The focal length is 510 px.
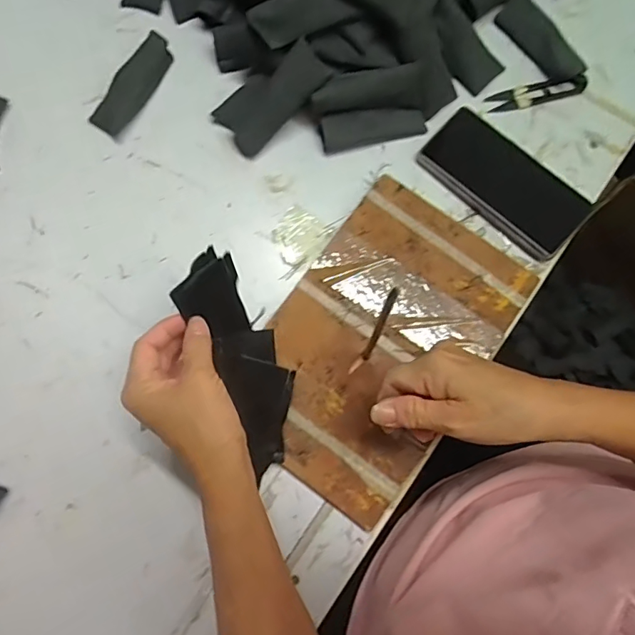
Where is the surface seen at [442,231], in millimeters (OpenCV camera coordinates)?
(116, -80, 471)

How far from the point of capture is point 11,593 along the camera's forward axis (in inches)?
16.62

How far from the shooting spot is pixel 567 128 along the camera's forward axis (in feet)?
1.614

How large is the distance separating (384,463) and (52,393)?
0.987 feet

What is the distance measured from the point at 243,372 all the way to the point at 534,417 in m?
0.215

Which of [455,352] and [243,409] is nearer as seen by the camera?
[455,352]

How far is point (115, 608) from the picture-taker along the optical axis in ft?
1.386

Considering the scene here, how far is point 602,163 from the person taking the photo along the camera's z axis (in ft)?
1.582

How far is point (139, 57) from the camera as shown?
19.29 inches

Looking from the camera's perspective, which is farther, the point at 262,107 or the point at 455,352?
the point at 262,107

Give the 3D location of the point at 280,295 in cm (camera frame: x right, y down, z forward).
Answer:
(-3.4, -2.1, 47.1)

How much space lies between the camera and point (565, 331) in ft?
2.972

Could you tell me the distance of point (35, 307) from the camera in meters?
0.473

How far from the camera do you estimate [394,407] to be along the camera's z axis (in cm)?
33.2

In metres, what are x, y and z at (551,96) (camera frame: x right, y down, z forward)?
(0.230, -0.216, 0.498)

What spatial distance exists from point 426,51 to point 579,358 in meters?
0.650

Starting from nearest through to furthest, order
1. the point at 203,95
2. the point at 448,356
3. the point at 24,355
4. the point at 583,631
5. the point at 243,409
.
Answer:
the point at 583,631 → the point at 448,356 → the point at 243,409 → the point at 24,355 → the point at 203,95

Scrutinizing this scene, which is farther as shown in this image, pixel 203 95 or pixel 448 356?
pixel 203 95

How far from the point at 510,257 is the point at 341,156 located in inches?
7.37

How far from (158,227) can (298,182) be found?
141 millimetres

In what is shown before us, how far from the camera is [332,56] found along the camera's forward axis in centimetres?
47.6

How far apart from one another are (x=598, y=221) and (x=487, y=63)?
0.455 metres

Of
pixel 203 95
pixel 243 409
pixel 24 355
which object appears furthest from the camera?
pixel 203 95
